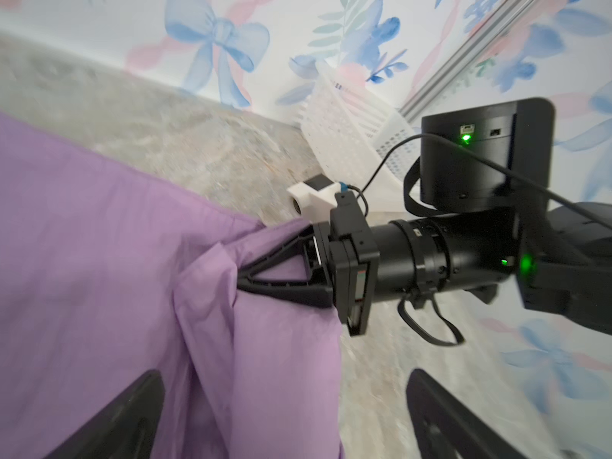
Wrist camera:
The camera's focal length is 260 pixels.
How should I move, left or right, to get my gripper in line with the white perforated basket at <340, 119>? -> Going by the photo, right.
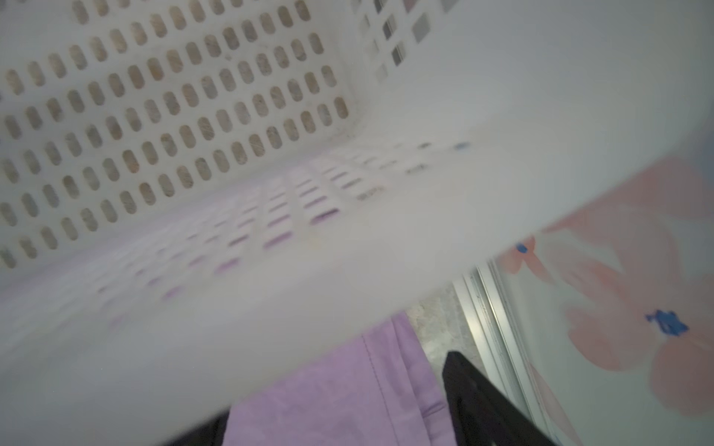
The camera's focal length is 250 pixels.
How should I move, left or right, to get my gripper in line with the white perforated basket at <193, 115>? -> Going by the photo, left.
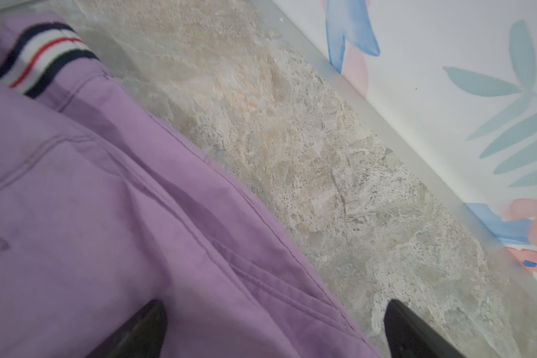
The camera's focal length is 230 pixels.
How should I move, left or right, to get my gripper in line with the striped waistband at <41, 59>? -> Going by the photo, left.
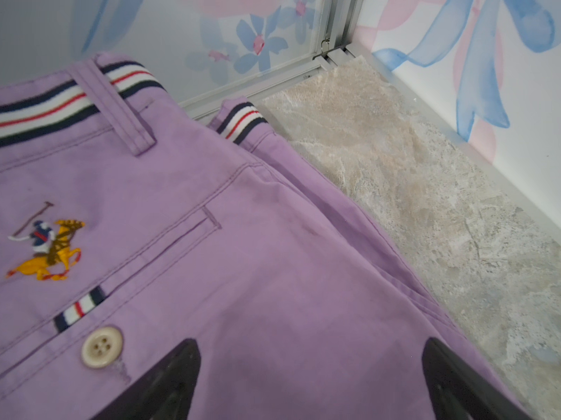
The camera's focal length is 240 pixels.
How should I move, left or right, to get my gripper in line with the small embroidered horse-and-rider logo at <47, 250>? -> Going by the photo, left.
